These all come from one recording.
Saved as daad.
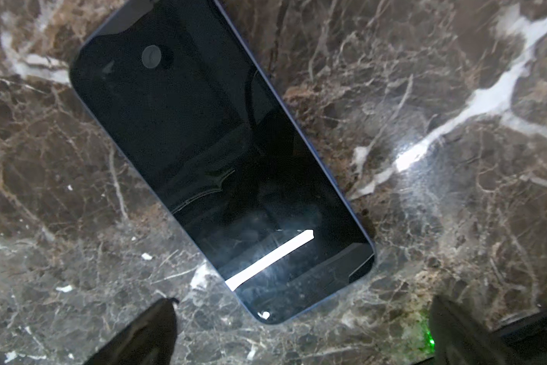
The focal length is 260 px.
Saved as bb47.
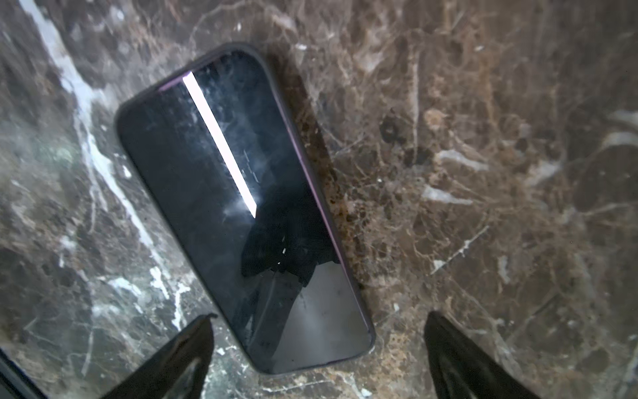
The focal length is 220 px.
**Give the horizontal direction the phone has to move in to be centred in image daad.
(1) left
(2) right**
2

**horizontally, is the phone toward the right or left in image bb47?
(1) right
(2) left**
2

